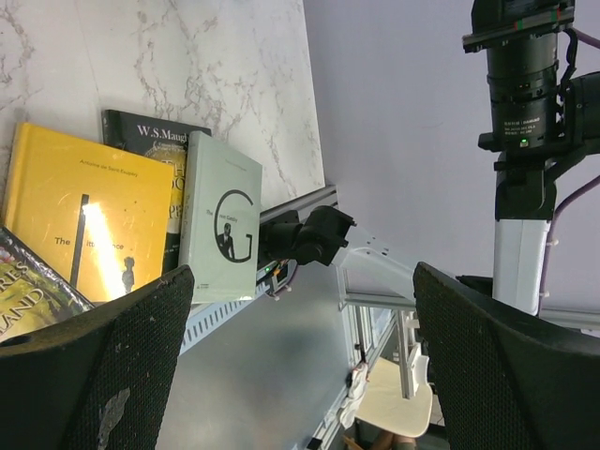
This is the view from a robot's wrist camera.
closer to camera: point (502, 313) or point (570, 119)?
point (502, 313)
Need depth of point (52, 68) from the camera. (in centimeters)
34.8
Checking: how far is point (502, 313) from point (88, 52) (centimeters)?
44.6
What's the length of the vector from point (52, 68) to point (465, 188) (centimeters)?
71.3
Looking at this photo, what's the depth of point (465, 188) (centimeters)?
76.2
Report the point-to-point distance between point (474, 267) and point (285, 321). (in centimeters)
43.0
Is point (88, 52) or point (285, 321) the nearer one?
point (88, 52)
